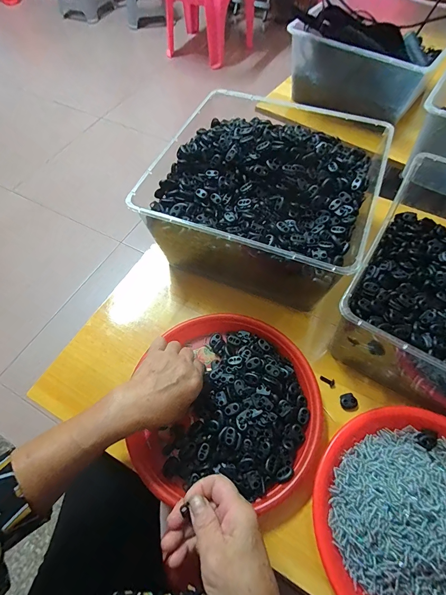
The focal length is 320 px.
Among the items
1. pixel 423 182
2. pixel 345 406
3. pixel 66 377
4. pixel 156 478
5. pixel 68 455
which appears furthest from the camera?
pixel 423 182

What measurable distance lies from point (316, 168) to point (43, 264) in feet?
3.612

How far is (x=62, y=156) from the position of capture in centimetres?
165.4

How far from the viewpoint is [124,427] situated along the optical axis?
0.321 m

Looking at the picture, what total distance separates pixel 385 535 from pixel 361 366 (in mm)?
179

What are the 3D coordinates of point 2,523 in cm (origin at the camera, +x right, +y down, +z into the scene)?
(-19.2, 19.8, 27.5)

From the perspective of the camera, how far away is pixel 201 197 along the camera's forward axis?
458mm

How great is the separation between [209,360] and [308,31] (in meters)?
0.689

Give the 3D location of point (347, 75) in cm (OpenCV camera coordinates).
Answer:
(26.1, -46.5, 66.0)

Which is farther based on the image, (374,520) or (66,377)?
(66,377)

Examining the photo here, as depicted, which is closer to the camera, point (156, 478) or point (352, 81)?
point (156, 478)

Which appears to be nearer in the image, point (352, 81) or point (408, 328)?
point (408, 328)

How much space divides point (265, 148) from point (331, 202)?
0.395 ft

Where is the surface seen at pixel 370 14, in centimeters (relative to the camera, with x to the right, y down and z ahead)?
(35.8, -68.6, 76.4)

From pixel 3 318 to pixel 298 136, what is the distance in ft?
3.801

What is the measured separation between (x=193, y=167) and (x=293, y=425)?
0.385m

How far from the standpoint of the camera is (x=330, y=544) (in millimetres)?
326

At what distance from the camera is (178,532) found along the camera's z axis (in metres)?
0.294

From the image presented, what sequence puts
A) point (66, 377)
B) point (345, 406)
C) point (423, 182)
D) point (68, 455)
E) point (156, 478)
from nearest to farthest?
point (68, 455) < point (156, 478) < point (345, 406) < point (66, 377) < point (423, 182)

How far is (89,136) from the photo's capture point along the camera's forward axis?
5.556ft

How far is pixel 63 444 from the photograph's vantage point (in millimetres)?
306

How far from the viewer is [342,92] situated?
0.679 metres

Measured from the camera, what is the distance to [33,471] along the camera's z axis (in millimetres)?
292
